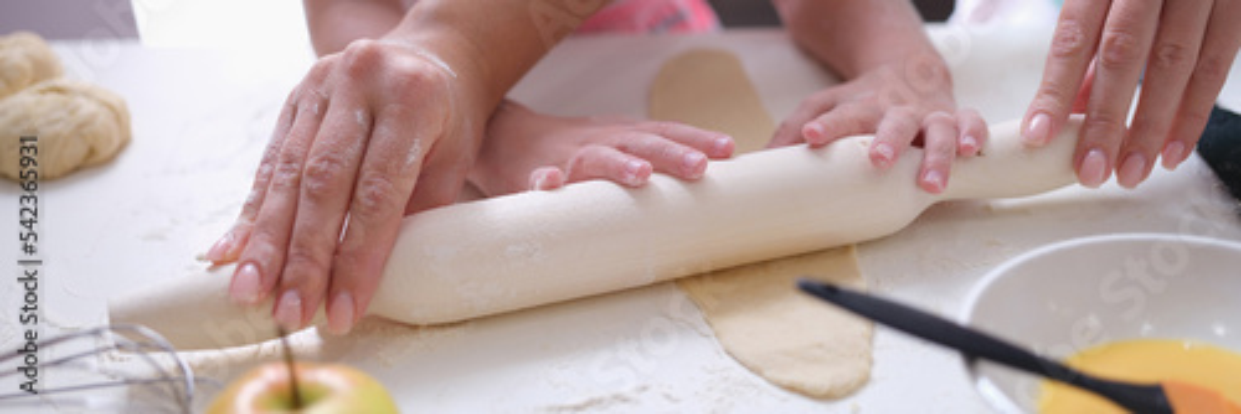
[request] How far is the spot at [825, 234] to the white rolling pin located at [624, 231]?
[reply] 9.0 cm.
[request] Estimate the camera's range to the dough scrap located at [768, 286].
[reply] 58.6 cm.
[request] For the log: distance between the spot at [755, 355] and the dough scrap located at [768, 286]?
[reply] 4.6 cm.
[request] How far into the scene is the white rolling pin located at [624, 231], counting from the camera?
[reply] 56.8 cm.
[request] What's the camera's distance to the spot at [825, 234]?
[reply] 59.2 cm.
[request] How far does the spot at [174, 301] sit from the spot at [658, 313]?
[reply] 19.6 cm.
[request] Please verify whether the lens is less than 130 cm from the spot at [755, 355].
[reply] Yep.
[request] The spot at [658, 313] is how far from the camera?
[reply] 57.7 cm.
